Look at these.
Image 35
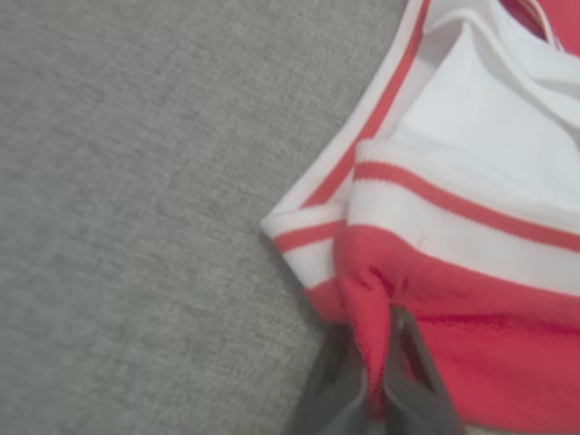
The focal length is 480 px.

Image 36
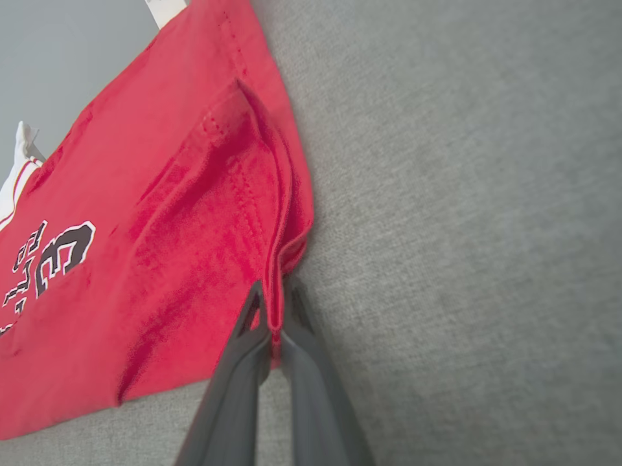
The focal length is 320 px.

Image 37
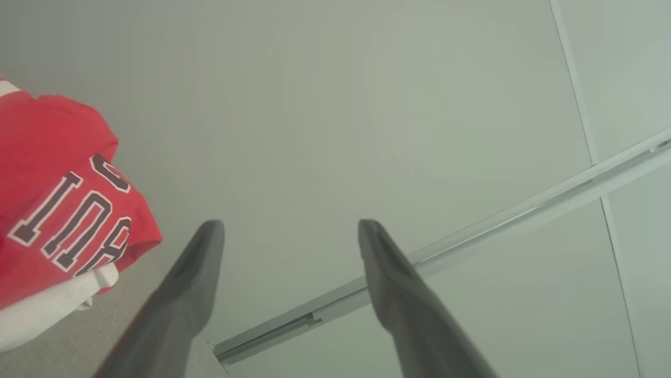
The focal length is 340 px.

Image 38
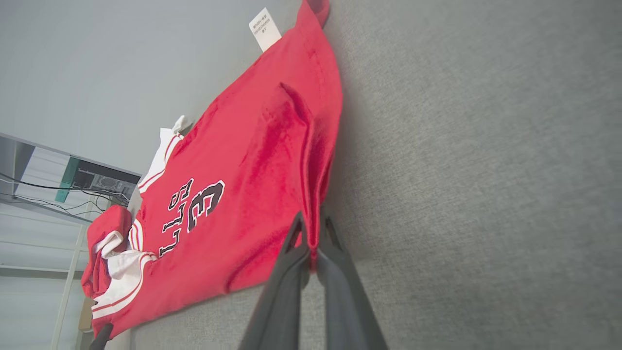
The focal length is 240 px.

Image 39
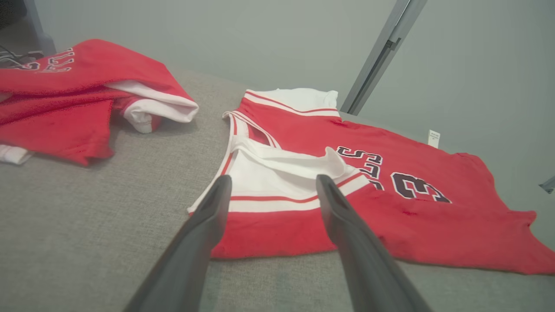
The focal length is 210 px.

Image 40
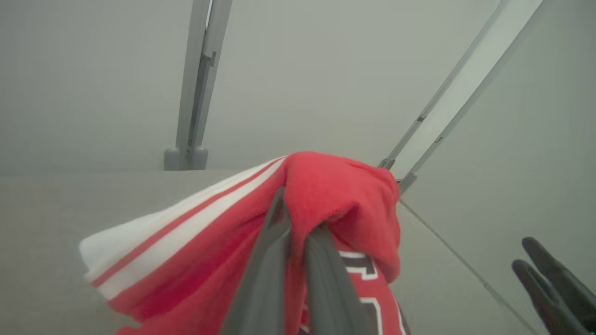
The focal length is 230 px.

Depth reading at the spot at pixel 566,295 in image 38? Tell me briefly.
It's 75 mm away.
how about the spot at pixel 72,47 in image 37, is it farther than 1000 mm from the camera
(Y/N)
N
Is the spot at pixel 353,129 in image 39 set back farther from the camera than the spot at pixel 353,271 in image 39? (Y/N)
Y
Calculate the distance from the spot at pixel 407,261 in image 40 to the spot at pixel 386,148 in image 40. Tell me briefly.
Close to 817 mm.
